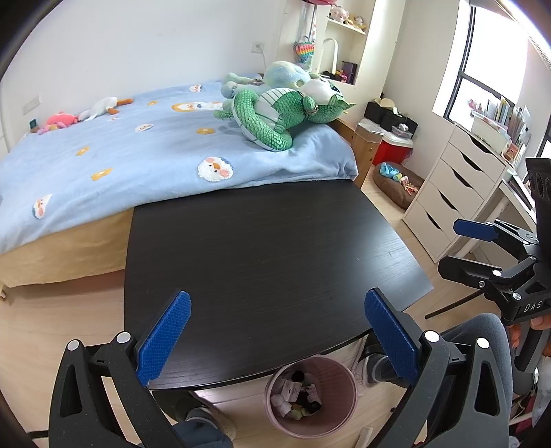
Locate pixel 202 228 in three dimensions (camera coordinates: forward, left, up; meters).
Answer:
(0.393, 0.147, 0.009)

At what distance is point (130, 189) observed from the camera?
0.391 metres

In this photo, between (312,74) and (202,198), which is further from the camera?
(312,74)

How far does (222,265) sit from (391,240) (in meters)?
0.372

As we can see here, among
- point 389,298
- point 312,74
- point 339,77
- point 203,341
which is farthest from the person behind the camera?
point 339,77

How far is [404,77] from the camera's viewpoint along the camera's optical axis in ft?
3.903

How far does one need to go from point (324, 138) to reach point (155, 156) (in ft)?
1.615

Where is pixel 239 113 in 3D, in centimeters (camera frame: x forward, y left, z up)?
(47.4, 9.9, 30.6)

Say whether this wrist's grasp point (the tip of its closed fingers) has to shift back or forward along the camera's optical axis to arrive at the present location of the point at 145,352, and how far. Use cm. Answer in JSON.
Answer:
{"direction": "back", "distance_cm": 6.9}

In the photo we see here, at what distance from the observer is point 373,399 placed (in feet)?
1.621

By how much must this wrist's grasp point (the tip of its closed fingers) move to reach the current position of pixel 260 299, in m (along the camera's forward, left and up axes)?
(0.186, 0.027, -0.067)

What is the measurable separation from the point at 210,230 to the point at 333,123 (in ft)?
1.796

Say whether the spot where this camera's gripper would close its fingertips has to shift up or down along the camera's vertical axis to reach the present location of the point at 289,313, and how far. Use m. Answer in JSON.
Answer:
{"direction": "down", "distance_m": 0.086}

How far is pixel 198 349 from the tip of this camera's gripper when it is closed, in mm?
205

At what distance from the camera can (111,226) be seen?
1.333 feet

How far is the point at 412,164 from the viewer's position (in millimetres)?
1497

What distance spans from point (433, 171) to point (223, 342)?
116.8 cm

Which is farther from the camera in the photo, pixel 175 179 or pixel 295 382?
pixel 295 382

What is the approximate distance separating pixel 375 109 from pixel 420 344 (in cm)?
183.2

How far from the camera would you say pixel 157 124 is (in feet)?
2.212

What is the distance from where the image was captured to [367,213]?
1.636ft

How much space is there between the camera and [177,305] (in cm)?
9.4

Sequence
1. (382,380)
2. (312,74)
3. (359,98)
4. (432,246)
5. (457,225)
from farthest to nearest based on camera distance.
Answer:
(359,98) > (432,246) > (312,74) > (382,380) > (457,225)

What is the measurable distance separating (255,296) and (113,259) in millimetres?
490

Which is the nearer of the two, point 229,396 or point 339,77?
point 229,396

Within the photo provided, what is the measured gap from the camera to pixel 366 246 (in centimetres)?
42.3

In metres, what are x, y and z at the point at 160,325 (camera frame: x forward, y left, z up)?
(0.077, 0.052, -0.041)
